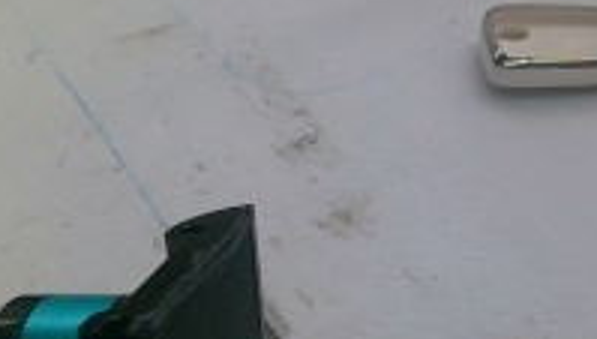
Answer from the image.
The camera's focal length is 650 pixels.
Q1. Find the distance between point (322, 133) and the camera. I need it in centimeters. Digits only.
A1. 23.2

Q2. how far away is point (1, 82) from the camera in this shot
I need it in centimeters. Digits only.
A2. 27.7

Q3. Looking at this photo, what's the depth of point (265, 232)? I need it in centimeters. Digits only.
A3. 20.1

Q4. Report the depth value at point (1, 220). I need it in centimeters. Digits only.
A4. 22.0

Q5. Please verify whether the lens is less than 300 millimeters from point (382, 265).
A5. yep

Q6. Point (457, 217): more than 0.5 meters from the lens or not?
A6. nope

